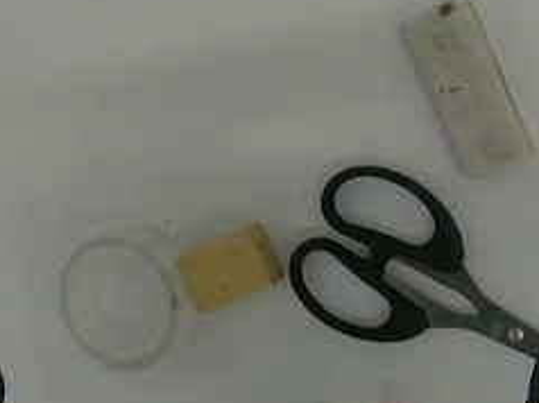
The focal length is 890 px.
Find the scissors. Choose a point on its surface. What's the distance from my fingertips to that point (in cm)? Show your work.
Where the fingertips would meet: pixel (258, 365), depth ≈ 14.9 cm
Scissors: pixel (435, 256), depth ≈ 29.0 cm
Ahead = object depth − fingertip depth = 29.0 − 14.9 = 14.1 cm
Right of the fingertips ≈ 5.2 cm
Down from the fingertips ≈ -2.0 cm
Total distance = √(ahead² + right² + down²) = √(14.1² + 5.2² + (-2.0)²) = 15.2 cm
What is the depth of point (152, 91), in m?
0.32
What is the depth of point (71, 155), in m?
0.34
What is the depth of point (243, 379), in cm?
32.9
